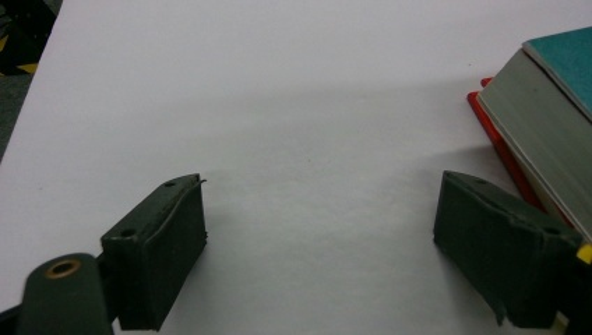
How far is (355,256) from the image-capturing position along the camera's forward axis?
0.098 meters

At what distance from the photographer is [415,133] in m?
0.120

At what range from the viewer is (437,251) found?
9.8 cm

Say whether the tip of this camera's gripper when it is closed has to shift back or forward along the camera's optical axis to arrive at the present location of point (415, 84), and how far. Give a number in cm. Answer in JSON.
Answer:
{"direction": "forward", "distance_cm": 1.8}

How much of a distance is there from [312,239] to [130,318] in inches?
2.21

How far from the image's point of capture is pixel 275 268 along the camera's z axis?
9.7 centimetres

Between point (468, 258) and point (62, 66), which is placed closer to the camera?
point (468, 258)

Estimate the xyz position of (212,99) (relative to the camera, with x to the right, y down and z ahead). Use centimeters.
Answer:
(-3.6, -3.0, 13.2)

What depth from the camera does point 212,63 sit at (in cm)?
14.2

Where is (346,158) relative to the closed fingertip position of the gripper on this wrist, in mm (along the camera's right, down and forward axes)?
(10, -11, 2)

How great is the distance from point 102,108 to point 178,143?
42mm

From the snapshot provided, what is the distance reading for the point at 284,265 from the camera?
0.098 meters

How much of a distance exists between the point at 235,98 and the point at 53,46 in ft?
0.344

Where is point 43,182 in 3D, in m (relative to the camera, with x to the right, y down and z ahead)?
(-0.097, 0.006, 0.115)

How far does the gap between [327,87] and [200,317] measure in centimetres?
10.0

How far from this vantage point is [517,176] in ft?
0.352

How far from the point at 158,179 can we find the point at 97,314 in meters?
0.072

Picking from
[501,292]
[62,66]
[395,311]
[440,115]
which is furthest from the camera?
[62,66]

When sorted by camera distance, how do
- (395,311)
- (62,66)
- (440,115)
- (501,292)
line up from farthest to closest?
(62,66), (440,115), (395,311), (501,292)

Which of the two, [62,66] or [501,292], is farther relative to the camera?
[62,66]

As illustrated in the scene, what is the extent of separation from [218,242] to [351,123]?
0.068 metres

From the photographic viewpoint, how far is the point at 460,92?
129mm

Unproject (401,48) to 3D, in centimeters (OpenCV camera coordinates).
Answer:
(5.0, -5.7, 14.3)

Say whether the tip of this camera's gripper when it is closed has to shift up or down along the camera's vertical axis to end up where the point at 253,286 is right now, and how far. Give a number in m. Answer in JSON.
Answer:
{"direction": "down", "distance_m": 0.030}

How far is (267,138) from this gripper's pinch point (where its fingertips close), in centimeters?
2.9

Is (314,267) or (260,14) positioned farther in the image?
(260,14)

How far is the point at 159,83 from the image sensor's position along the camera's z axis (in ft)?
0.452
